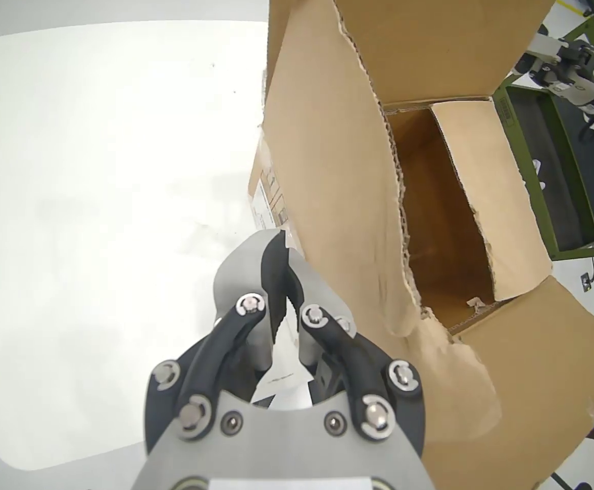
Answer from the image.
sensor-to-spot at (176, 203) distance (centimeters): 33.0
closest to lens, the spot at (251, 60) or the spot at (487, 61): spot at (487, 61)
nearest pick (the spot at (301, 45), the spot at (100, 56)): spot at (301, 45)
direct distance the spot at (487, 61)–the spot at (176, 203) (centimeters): 40.1
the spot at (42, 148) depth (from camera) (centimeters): 28.8
